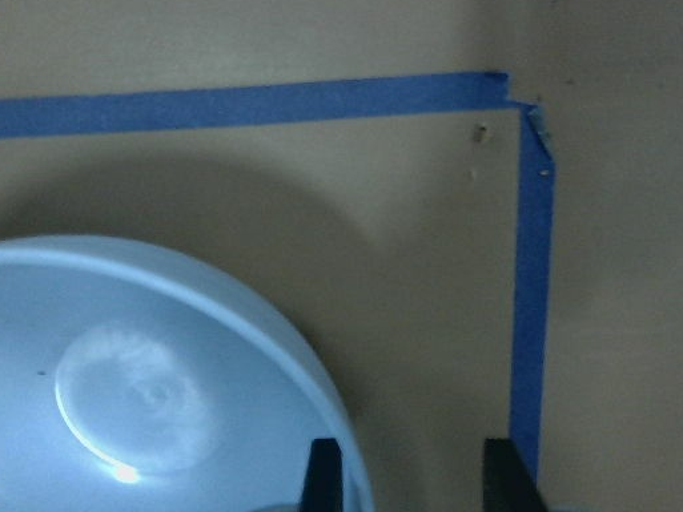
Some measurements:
1. Length of the straight line joining the spot at pixel <590, 104> and the spot at pixel <68, 13>?
Options: 33 cm | 14 cm | 21 cm | 9 cm
14 cm
2. Length of the straight line joining the spot at pixel <17, 68> and the spot at pixel <586, 306>?
Options: 55 cm | 17 cm | 31 cm
17 cm
3. Length of the straight line joining the spot at pixel <301, 366> and the spot at pixel <199, 424>?
Options: 22 cm | 11 cm | 3 cm | 6 cm
6 cm
4. If you measured from the camera, would the spot at pixel <586, 306> or the spot at pixel <301, 366> be closer?
Options: the spot at pixel <586, 306> | the spot at pixel <301, 366>
the spot at pixel <301, 366>
5. What's the distance to the spot at pixel <199, 424> from the camera position?
Options: 5 cm | 19 cm | 10 cm
19 cm
6. Looking at this photo, what's the depth of the spot at pixel <590, 104>?
Options: 60 cm | 31 cm | 16 cm | 8 cm
16 cm
7. Determine whether the spot at pixel <89, 88> is located at a distance greater than 8 cm from the camera.
Options: Yes | No
Yes
